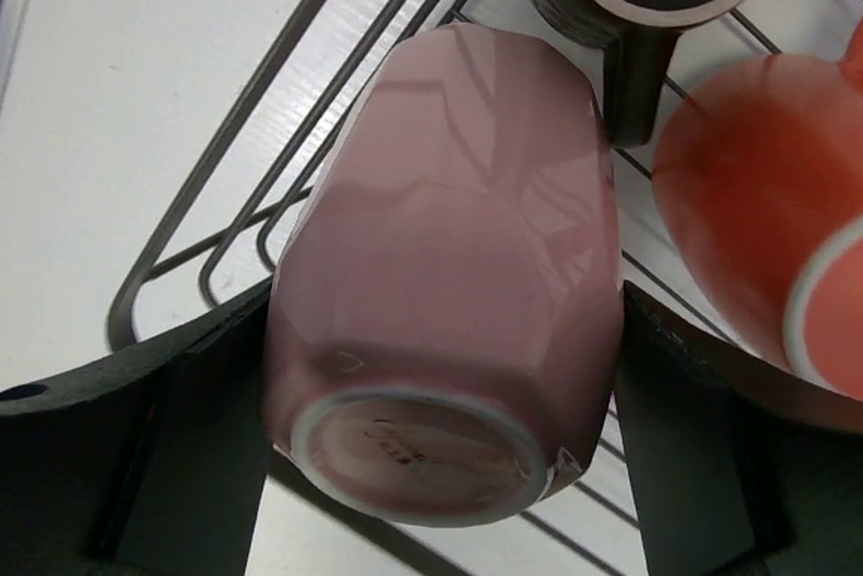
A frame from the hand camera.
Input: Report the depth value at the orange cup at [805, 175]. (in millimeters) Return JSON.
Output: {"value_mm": 133}
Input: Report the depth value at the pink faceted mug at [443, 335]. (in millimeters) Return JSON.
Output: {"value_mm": 96}
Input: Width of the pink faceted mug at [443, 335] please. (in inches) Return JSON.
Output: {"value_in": 2.6}
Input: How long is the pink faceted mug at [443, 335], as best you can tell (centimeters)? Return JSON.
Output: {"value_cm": 11.7}
